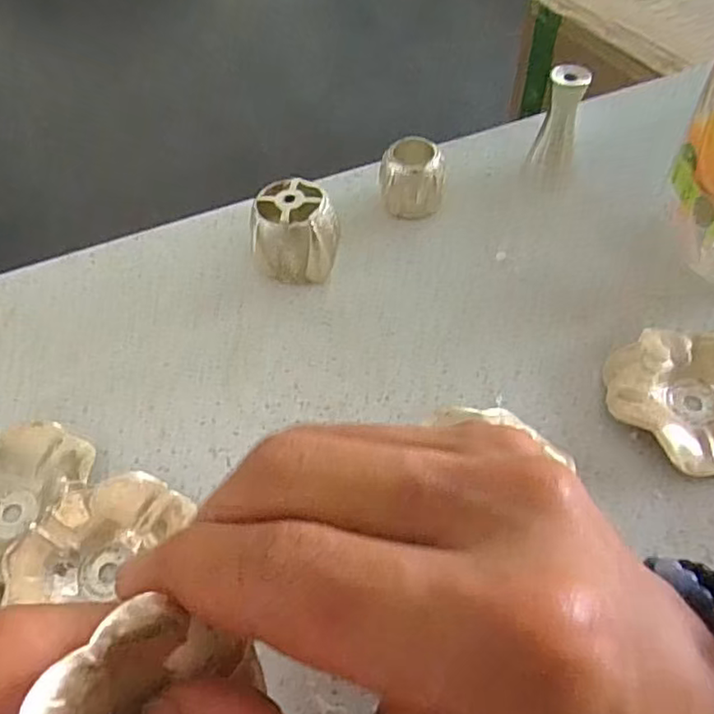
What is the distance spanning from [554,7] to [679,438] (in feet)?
2.941

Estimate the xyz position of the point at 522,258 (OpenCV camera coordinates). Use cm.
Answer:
(7.9, -4.7, 30.1)

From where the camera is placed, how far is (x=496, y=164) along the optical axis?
34.9 centimetres

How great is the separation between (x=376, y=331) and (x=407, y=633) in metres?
0.193

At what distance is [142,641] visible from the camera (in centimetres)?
11.2

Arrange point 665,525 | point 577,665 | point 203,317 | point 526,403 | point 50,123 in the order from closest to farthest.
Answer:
point 577,665, point 665,525, point 526,403, point 203,317, point 50,123

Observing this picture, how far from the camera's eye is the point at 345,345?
10.88 inches

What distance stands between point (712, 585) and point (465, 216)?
0.214 m

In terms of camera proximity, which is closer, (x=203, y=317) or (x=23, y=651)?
(x=23, y=651)

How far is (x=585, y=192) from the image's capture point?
0.328m

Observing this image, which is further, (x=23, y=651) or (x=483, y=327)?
(x=483, y=327)

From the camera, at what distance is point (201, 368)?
0.894 feet

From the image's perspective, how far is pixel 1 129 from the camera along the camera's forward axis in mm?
1852

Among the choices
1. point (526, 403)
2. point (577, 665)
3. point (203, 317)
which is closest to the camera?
point (577, 665)

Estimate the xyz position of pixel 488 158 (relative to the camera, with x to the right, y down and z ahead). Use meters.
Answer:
(0.073, -0.111, 0.352)

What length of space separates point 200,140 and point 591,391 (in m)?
1.912

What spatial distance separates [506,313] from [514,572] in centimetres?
19.8

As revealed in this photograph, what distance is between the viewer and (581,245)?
305 millimetres

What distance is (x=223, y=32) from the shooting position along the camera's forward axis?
2.252 m

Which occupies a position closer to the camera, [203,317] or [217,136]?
[203,317]

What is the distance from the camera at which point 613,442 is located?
0.241 m

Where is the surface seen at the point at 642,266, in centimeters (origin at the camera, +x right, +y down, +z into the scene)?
(13.3, -4.3, 29.5)

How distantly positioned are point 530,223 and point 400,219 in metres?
0.065
